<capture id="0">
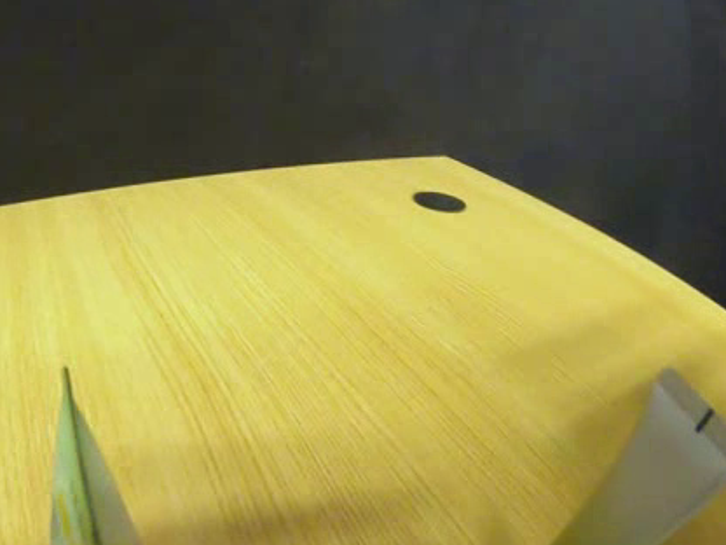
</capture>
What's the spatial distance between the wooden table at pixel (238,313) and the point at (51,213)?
23.7 cm
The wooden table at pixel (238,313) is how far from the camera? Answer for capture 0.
33.2 cm
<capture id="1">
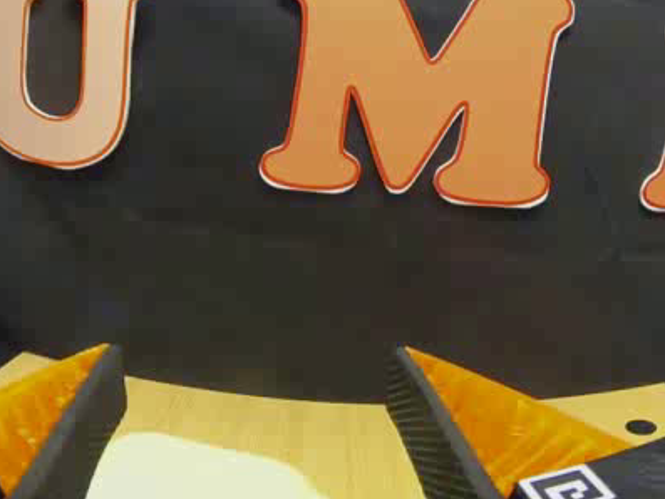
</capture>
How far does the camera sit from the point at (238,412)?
87.9 cm
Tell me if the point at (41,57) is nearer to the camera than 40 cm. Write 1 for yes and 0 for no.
0
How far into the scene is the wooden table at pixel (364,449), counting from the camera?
87.2 cm
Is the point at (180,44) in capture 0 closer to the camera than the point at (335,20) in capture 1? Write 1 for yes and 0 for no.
1
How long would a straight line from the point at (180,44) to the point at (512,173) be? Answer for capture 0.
52.1 cm
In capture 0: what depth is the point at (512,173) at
80.9 cm
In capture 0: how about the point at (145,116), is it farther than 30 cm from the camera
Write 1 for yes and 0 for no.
1
